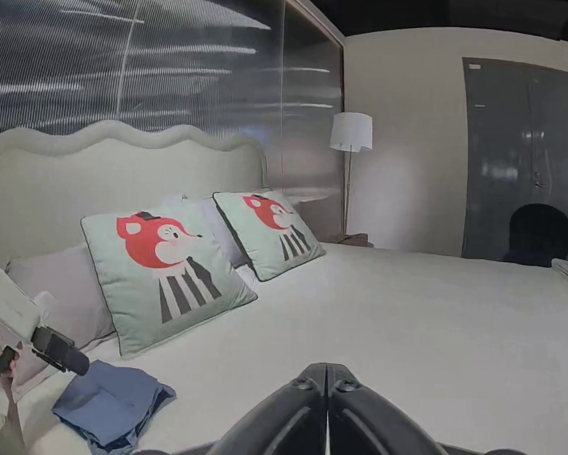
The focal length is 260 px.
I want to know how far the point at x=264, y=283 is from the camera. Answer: 88.7 centimeters.
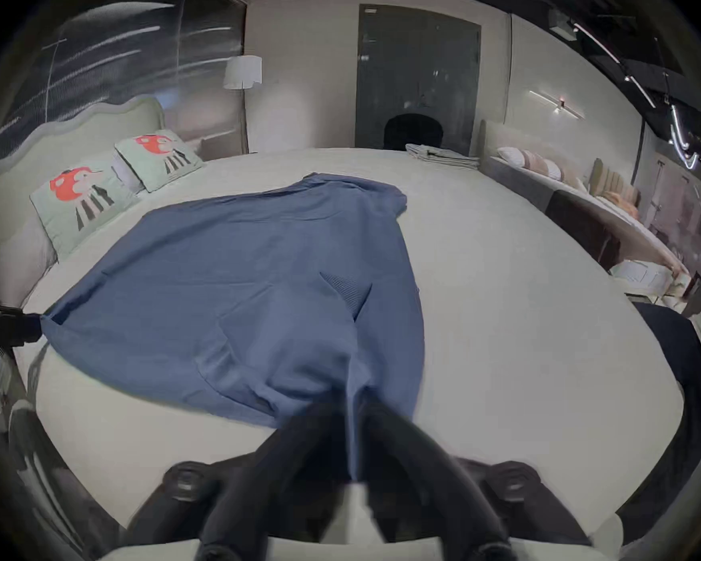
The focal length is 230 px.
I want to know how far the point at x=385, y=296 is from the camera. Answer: 19.4 centimeters.
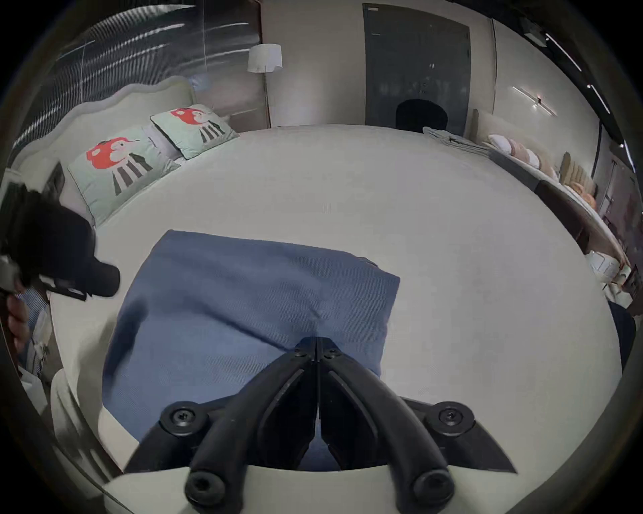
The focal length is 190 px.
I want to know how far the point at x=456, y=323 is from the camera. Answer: 12.0 centimeters.
